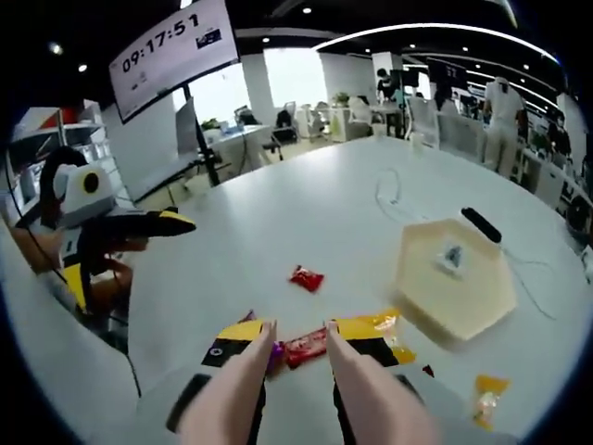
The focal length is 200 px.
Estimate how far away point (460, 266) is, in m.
0.216
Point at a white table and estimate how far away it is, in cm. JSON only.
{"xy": [306, 213], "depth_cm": 40.9}
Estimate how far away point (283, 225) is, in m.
0.386
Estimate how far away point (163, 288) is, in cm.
28.9
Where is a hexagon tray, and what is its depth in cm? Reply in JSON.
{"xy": [454, 283], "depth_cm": 20.7}
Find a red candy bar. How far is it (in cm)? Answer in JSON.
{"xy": [304, 348], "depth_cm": 18.3}
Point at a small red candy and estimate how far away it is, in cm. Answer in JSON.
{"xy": [307, 277], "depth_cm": 26.6}
